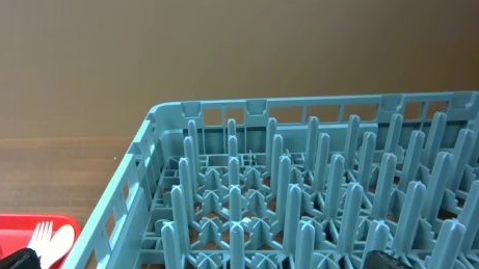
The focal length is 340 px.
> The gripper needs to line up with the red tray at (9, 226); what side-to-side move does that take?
About 9.1in left, I think.
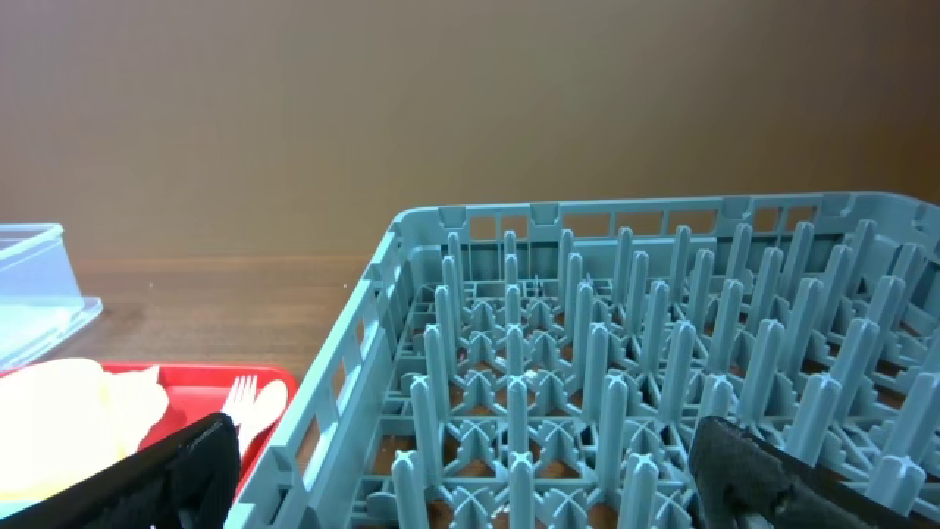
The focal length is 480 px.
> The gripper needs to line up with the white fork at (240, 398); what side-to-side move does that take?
About 7.1in left, I think.
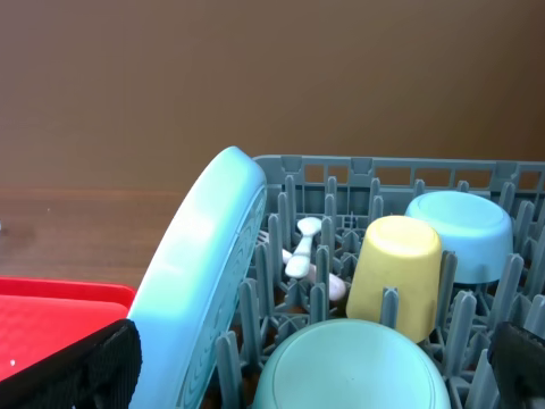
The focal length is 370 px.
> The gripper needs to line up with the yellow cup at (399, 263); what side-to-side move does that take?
About 2.3in right, I think.
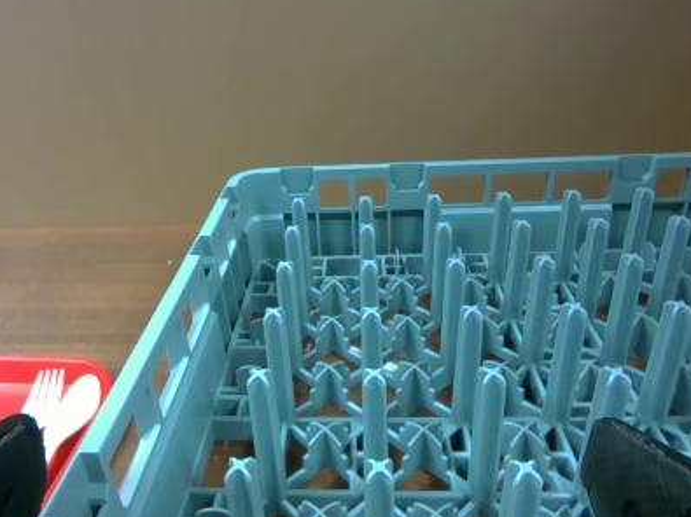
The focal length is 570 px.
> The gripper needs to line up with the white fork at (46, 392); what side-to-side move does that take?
About 7.1in left, I think.
